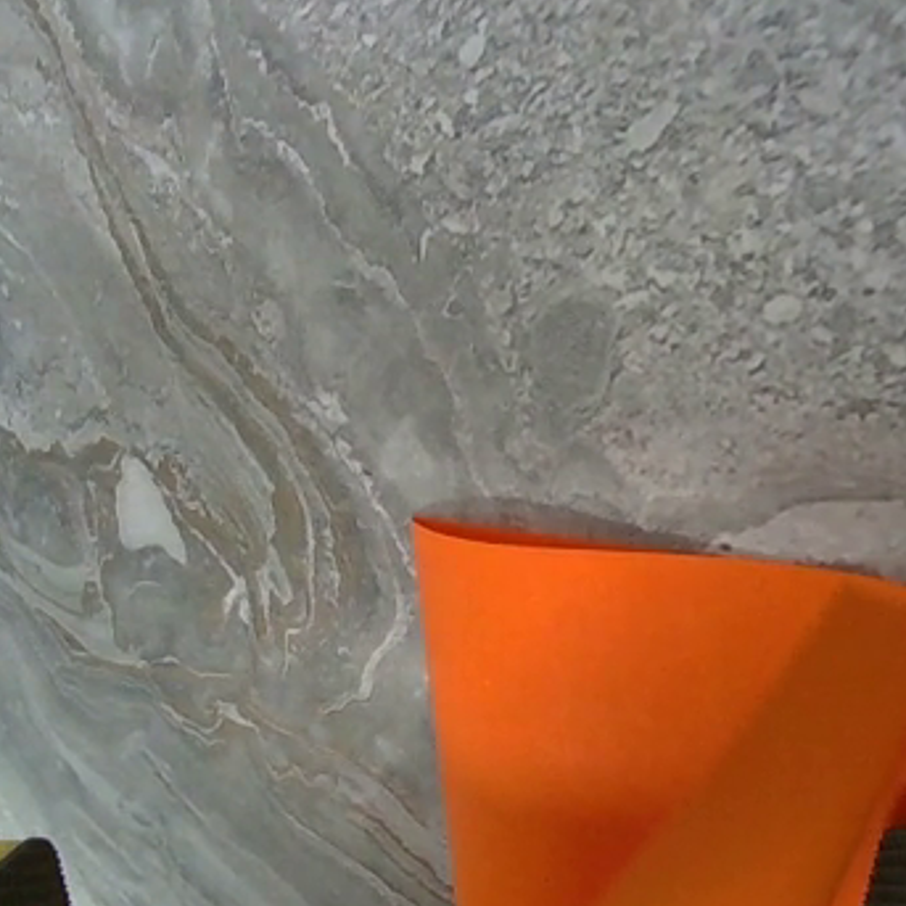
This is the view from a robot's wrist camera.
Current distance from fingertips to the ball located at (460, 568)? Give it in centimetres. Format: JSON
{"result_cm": null}
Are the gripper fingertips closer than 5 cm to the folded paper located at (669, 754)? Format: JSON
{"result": true}
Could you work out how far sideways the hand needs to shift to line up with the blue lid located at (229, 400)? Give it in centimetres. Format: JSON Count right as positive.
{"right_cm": null}
